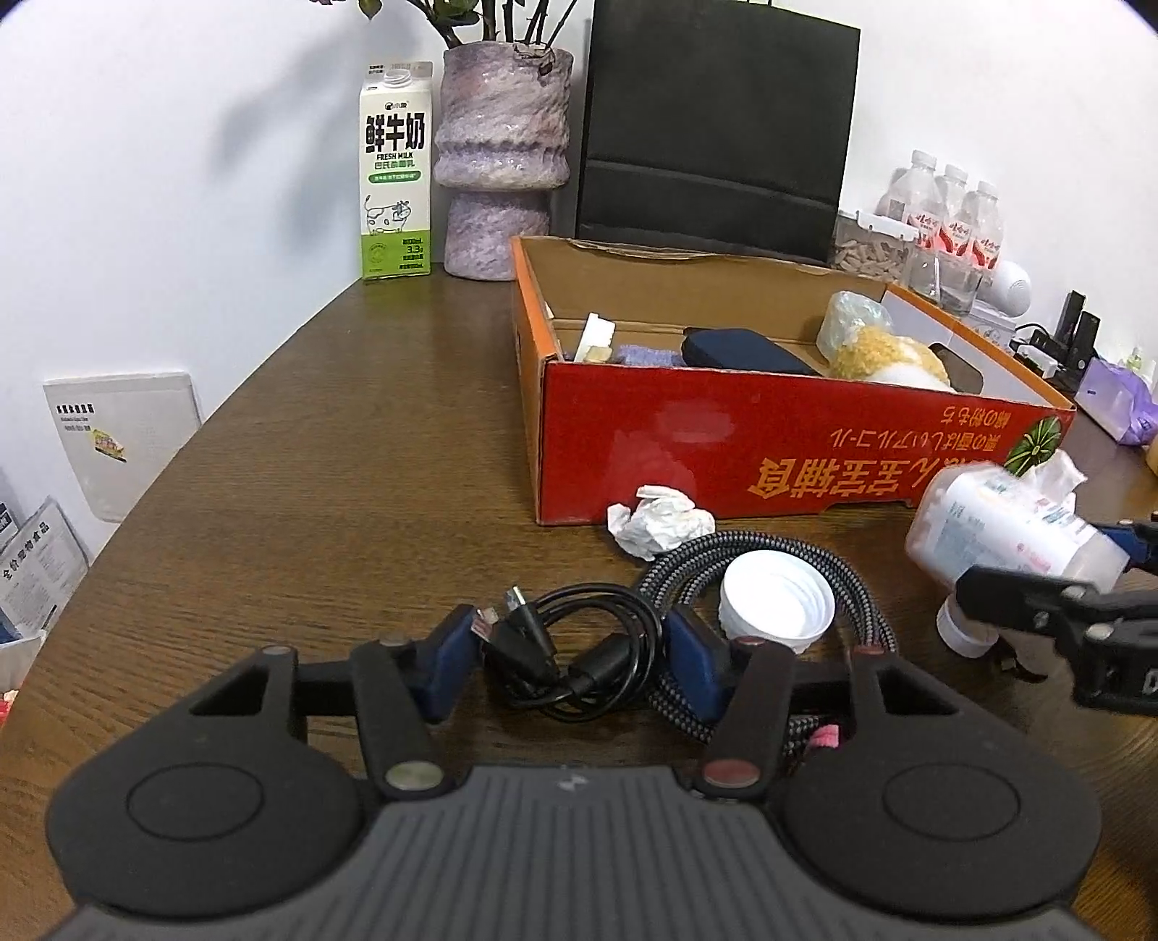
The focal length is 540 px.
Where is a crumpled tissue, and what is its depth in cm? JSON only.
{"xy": [658, 522], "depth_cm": 18.9}
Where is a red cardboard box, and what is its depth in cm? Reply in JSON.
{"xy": [724, 441], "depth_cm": 19.8}
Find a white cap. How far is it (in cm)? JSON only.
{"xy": [779, 604], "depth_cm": 16.8}
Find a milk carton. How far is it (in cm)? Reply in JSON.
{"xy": [394, 181], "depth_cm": 45.1}
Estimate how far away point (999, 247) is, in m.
0.501
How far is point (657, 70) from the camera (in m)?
0.385
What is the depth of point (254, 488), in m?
0.221
